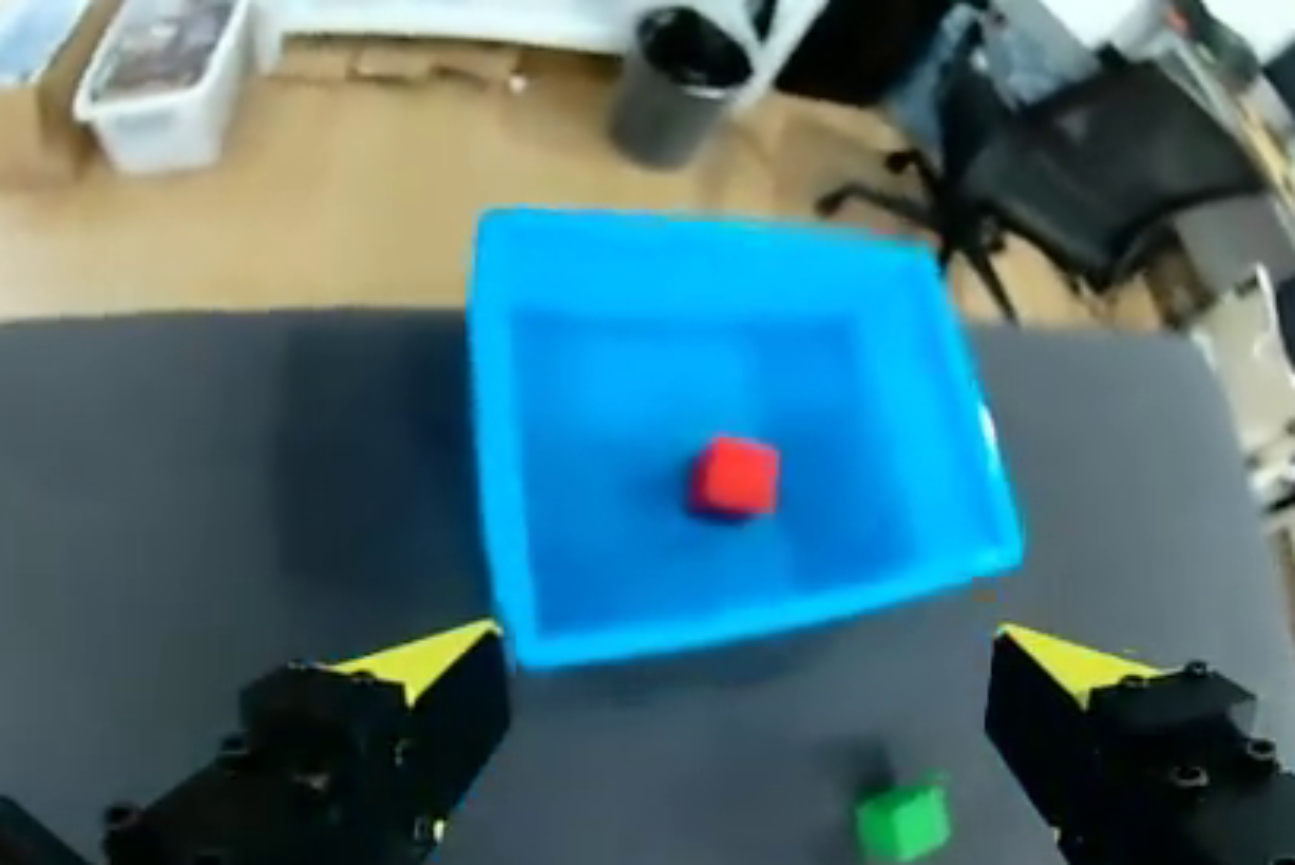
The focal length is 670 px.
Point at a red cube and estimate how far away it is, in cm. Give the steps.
Pixel: (726, 473)
Edge pixels: (691, 476), (777, 476)
Apparent size = 777 − 691 = 86 px
Actual size ≈ 3.7 cm
Depth = focal length × actual size / apparent size = 670 × 3.7 / 86 = 28.8 cm
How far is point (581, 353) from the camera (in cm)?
30.5
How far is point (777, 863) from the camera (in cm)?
24.7
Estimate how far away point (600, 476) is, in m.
0.288
